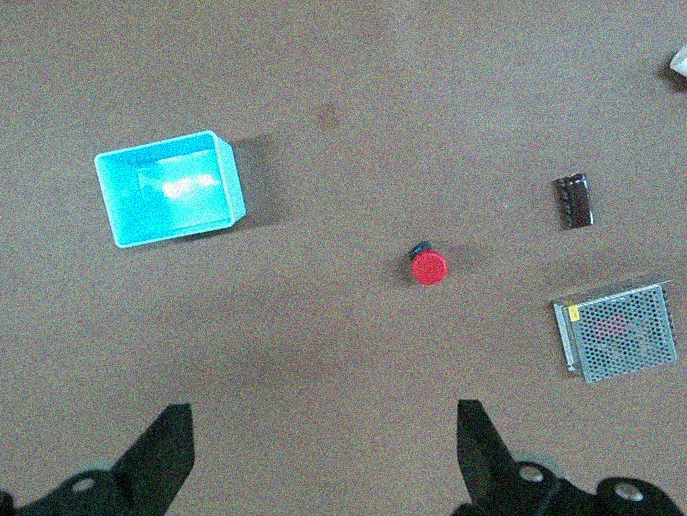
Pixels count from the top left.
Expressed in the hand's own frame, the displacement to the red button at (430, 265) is 9.1cm right, 0.8cm up and 33.1cm forward.
